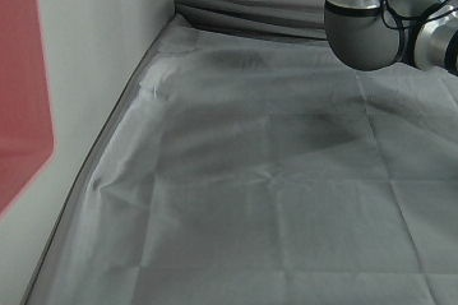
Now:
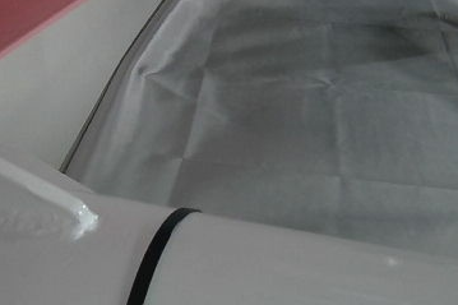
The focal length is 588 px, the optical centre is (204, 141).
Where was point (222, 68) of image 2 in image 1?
[171, 171]
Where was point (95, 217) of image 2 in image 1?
out of view
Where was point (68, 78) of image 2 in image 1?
[28, 208]
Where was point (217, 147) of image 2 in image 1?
[170, 252]
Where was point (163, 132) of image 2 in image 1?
[120, 242]
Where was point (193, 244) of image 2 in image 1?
out of view
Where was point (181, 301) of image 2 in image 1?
out of view
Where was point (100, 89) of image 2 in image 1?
[58, 209]
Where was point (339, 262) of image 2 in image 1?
out of view
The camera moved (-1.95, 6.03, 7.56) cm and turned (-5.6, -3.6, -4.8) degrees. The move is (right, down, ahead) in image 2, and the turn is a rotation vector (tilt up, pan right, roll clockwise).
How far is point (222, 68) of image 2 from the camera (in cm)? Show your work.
In image 1: (171, 171)
Lens distortion: small
Without the rotation = (171, 171) rotated by (5.6, 3.6, 4.8) degrees = (208, 112)
Shift in y = 112 − 68 = 44 px
Pixels from centre = 112 − 141 = -29 px
Depth = (focal length × move down − pixels from centre × move ahead) ÷ shift = (588 × 6.03 − (-29) × 7.56) ÷ 44 = (3545.64 − (-219.24)) ÷ 44 = 3764.88 ÷ 44 = 85.6 cm
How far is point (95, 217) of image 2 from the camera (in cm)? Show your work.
In image 1: out of view, so can't triangulate
Depth ≈ 27.9 cm
